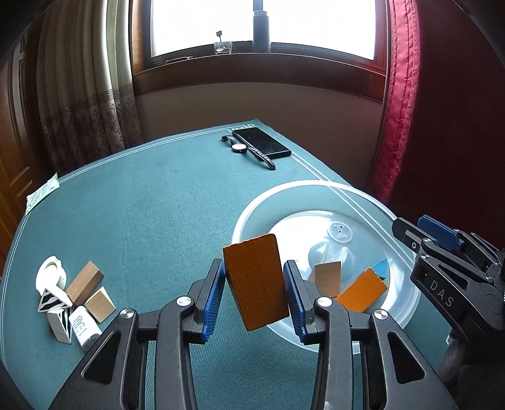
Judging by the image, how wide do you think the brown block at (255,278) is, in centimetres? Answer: Looks like 2.8 centimetres.
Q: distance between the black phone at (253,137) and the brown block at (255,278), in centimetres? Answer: The distance is about 39.8 centimetres.
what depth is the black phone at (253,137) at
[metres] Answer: It's about 0.433 metres away.
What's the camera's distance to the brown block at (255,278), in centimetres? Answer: I'd say 9.7 centimetres.
